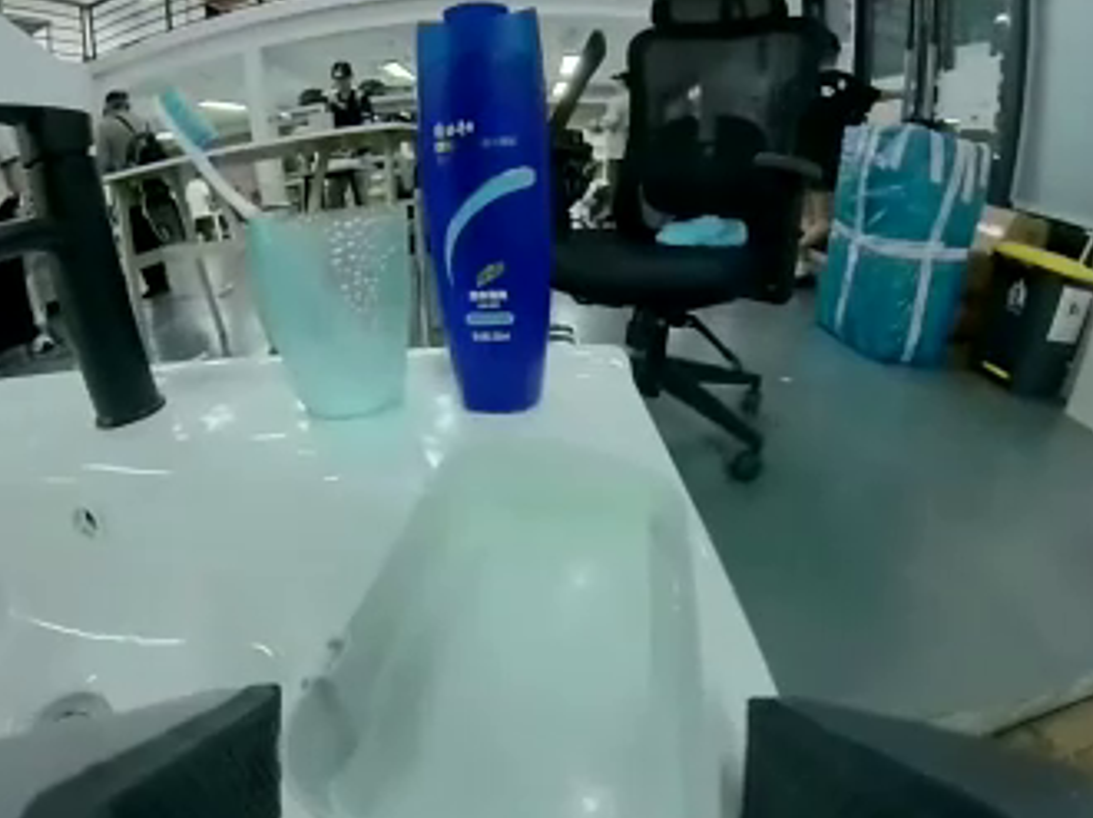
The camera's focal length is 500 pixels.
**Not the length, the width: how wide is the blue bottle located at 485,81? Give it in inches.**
2 in

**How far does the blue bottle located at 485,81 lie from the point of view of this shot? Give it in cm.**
17 cm

